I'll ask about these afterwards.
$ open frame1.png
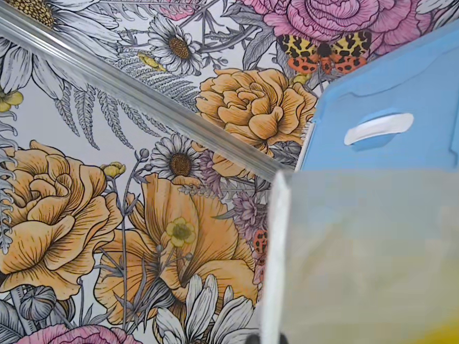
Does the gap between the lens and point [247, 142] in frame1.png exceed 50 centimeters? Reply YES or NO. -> YES
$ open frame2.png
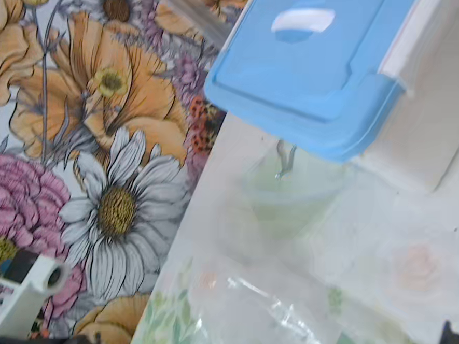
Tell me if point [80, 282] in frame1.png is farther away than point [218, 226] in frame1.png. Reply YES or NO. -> NO
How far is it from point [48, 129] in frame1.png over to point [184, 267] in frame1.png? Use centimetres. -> 35.8 centimeters
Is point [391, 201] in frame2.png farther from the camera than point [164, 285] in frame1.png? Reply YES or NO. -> NO
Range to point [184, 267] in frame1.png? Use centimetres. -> 73.1 centimeters
